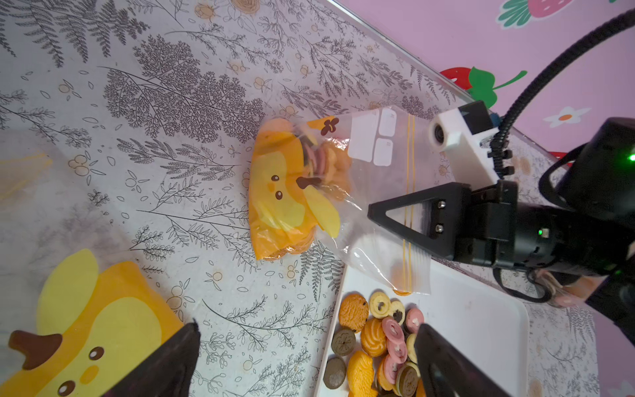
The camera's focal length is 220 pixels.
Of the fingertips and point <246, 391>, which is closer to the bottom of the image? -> point <246, 391>
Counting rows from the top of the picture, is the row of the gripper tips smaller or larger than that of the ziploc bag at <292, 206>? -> larger
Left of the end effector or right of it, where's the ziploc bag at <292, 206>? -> left
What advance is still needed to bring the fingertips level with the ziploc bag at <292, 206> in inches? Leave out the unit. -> 5.0
